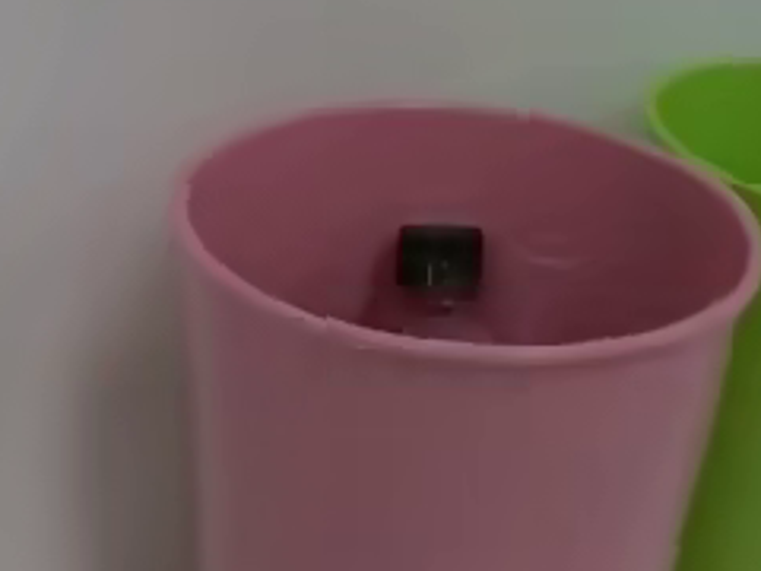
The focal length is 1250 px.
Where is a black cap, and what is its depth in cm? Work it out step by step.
Pixel: (455, 264)
Edge pixels: (397, 263), (480, 263)
Span in the image = 480 - 397 = 83 px
Physical span ≈ 2.7 cm
Distance = focal length × physical span / span in the image = 1250 × 2.7 / 83 = 40.7 cm
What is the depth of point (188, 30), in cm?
38.6
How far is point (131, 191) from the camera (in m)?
0.403
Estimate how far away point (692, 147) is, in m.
0.481
